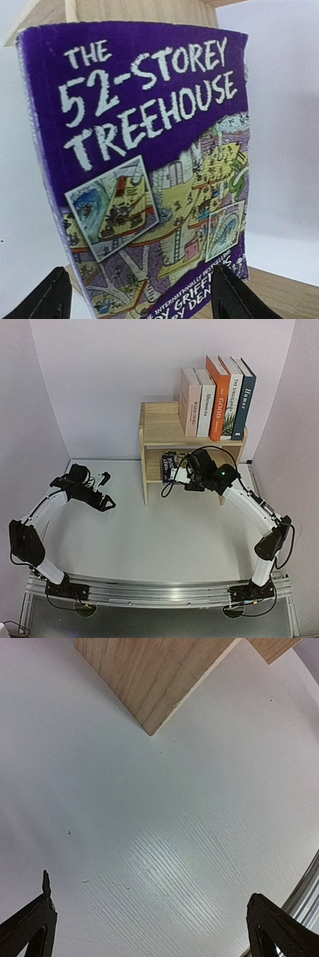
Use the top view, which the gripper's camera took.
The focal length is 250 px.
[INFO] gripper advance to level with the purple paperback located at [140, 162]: 4.0 centimetres.
